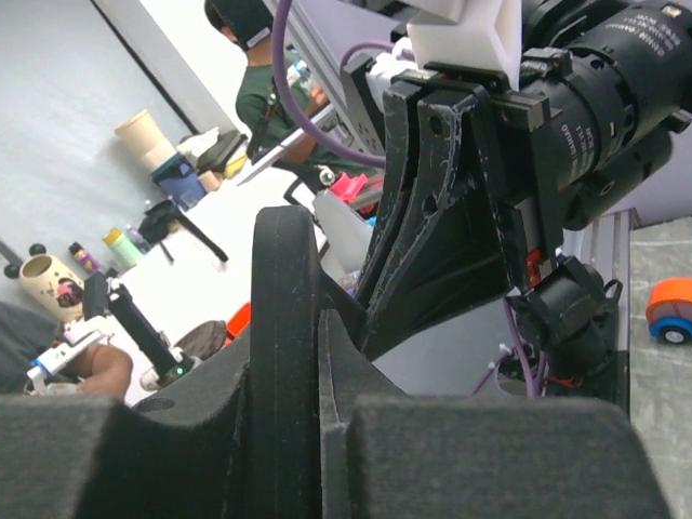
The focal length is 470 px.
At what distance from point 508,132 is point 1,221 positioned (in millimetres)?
2936

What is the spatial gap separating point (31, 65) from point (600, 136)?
3.300m

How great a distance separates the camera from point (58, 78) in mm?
2708

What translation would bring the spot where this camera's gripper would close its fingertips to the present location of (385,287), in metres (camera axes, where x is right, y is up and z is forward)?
(0.033, 0.006, 0.066)

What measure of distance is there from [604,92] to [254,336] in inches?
7.54

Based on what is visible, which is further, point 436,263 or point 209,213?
point 209,213

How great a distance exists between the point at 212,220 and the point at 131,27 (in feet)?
4.743

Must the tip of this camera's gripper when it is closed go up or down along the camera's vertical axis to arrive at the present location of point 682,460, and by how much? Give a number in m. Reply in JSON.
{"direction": "down", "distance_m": 0.160}

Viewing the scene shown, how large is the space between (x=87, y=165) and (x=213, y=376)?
3.105 m

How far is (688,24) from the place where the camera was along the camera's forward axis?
217 millimetres

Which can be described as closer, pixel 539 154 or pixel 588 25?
pixel 539 154

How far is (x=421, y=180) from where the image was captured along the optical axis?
200mm

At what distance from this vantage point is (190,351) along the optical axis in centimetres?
173.7

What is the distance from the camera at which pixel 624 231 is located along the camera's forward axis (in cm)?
70.4

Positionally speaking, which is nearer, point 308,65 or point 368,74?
point 368,74

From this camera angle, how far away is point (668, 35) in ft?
0.705

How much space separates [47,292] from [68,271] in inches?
5.62

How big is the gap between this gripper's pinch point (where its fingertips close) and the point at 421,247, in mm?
76

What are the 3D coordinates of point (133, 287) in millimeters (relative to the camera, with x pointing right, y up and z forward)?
(-1136, -147, 2433)

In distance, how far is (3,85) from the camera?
2.506m

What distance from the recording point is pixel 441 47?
0.640 feet

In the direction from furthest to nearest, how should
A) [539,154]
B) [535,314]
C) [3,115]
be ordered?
[3,115] → [535,314] → [539,154]

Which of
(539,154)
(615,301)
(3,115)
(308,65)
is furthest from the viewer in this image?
(3,115)

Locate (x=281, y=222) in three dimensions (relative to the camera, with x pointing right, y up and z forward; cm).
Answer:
(-1.5, 0.9, 11.0)

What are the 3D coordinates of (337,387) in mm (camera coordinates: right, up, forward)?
(-2, -23, 83)

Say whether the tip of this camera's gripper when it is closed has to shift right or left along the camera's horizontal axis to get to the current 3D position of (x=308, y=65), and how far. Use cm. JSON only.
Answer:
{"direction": "left", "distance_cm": 4.5}

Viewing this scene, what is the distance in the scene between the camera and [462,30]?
18.0 centimetres
